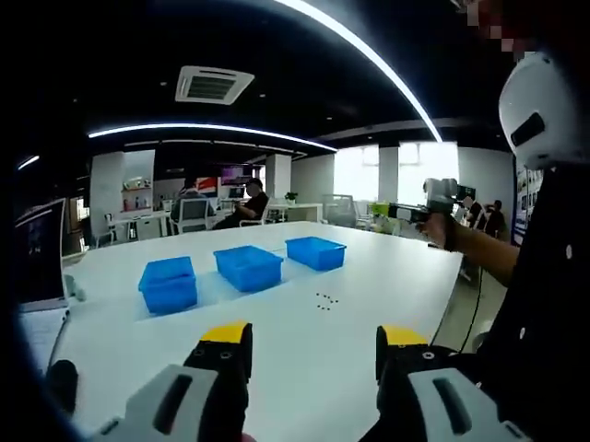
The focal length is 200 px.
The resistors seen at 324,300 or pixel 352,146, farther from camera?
Pixel 352,146
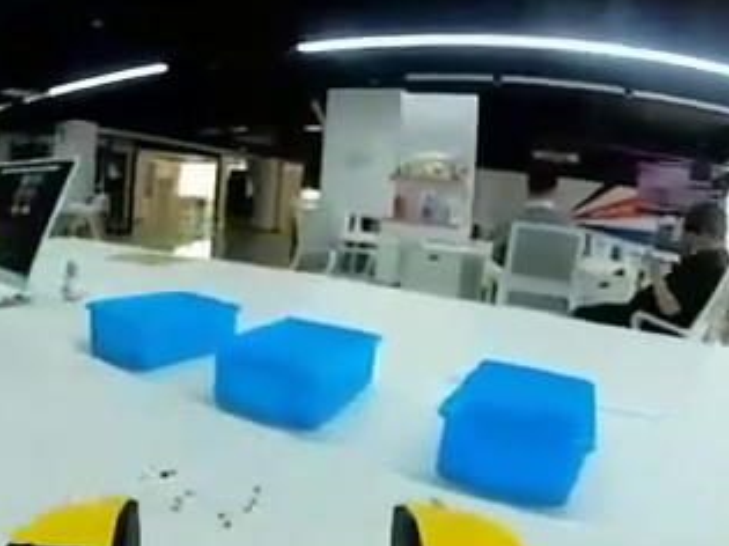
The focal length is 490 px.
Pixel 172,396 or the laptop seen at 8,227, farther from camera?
The laptop seen at 8,227
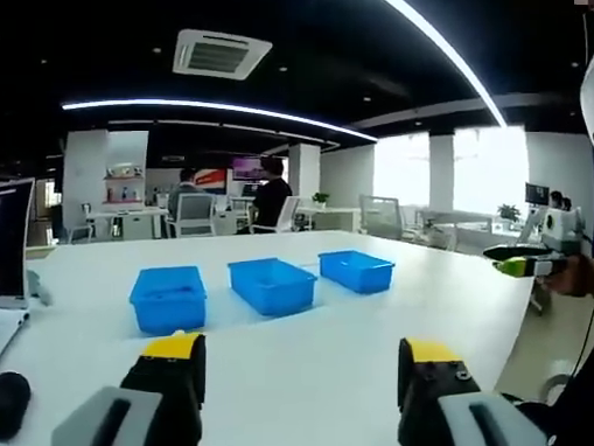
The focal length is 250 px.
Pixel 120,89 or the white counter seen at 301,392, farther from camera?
Pixel 120,89
